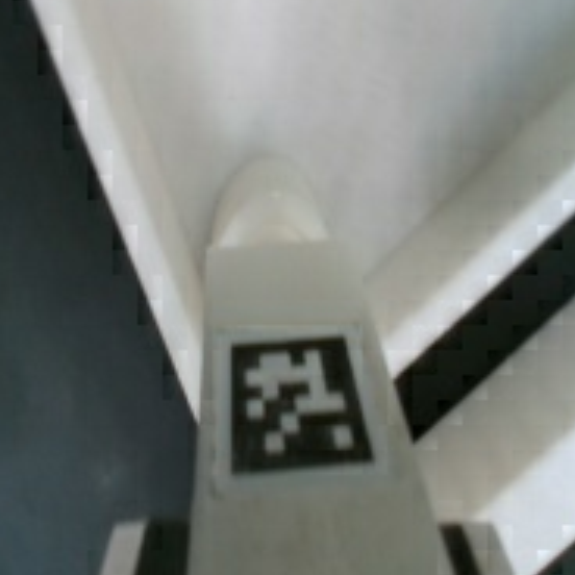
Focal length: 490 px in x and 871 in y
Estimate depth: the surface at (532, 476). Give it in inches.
About 5.4 inches.
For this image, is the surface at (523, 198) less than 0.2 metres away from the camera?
yes
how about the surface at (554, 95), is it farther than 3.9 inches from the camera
yes
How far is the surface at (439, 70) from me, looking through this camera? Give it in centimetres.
14.1 centimetres from the camera.
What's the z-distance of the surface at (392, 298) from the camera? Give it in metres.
It's about 0.142 metres away.
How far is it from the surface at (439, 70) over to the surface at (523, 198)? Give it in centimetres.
That's roughly 3.0 centimetres.
